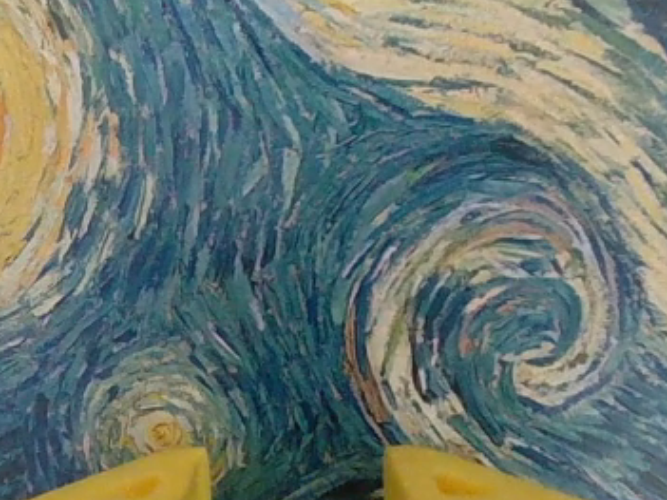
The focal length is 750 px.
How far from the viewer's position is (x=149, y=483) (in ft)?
0.263

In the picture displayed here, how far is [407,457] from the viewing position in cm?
8.7

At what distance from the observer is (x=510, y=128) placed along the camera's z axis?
0.385 ft

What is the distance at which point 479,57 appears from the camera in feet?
0.377
